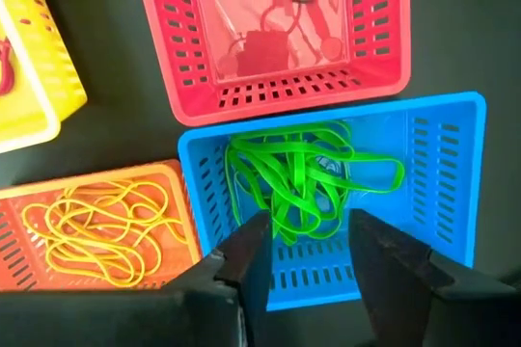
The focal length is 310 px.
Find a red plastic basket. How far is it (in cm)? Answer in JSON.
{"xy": [245, 70], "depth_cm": 19.5}
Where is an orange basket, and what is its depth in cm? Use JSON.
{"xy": [8, 264], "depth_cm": 21.2}
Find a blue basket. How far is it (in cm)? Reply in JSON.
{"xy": [425, 130], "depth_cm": 19.5}
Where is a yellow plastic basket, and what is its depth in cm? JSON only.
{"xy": [13, 120], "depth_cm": 19.5}
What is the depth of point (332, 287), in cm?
19.2
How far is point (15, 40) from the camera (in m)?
0.14
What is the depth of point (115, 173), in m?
0.16
